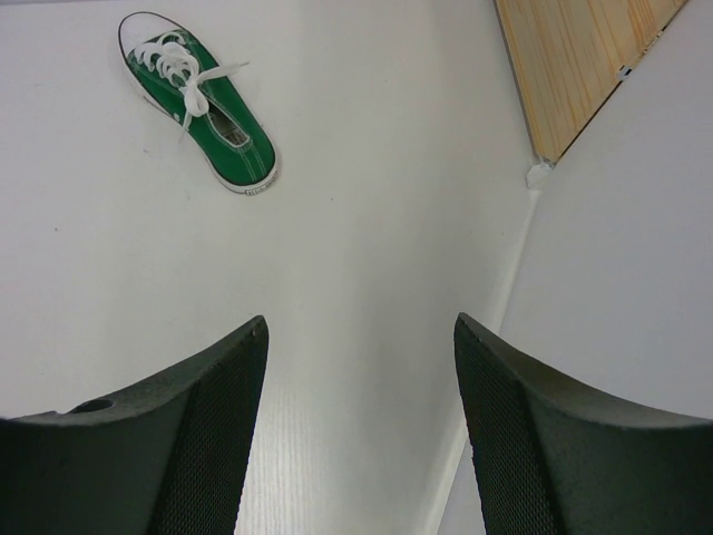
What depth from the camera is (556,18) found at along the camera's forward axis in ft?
1.358

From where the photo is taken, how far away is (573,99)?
398 millimetres

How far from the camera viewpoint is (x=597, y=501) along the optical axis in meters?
0.060

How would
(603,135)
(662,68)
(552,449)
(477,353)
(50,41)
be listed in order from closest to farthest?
(552,449)
(477,353)
(662,68)
(603,135)
(50,41)

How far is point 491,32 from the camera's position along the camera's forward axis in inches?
21.36

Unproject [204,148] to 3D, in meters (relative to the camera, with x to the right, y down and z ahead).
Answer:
(-0.159, -0.121, 0.436)

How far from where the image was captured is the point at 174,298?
0.425 meters

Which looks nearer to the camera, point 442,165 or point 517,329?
point 517,329

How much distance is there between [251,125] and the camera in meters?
0.436

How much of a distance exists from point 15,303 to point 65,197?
0.117 meters

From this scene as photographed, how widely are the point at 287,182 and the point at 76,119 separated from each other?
0.831 feet

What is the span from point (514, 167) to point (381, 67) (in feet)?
0.649

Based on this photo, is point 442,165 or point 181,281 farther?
point 442,165

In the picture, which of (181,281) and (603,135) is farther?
(181,281)

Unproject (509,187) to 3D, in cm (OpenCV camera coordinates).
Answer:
(16.1, -8.9, 47.7)

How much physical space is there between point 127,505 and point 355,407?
0.348 m

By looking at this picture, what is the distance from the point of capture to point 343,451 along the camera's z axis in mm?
387

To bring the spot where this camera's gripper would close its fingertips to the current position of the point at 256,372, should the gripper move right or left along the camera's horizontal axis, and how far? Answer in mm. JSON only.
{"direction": "left", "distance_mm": 31}

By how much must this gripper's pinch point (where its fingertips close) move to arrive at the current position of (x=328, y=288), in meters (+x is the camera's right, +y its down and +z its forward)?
(-0.033, 0.000, 0.284)

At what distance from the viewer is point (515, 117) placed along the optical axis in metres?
0.505

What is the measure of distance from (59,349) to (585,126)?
20.74 inches

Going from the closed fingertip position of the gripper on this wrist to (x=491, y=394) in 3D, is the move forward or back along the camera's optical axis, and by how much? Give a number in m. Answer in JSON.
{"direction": "back", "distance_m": 0.046}

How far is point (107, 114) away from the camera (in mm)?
488

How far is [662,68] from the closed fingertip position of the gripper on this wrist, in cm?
28.1

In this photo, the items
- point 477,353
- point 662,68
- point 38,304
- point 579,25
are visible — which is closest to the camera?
point 477,353

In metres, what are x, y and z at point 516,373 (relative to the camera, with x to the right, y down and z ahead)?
(0.032, 0.022, 0.092)

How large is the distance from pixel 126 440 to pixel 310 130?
0.464 meters
